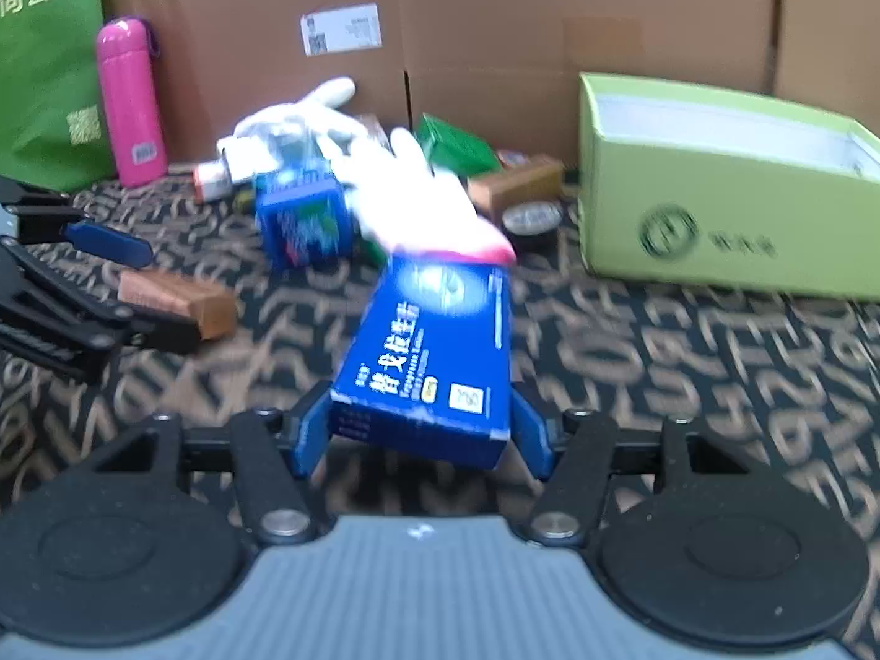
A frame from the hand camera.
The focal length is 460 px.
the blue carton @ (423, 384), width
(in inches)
My estimate is 1.7in.
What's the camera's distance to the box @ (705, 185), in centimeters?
It's about 20.8cm away.
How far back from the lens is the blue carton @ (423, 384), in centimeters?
It's roughly 11.8cm from the lens.
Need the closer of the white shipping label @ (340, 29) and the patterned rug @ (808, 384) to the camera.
It looks like the patterned rug is nearer.
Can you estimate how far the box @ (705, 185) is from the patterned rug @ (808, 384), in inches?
It's about 4.8in.
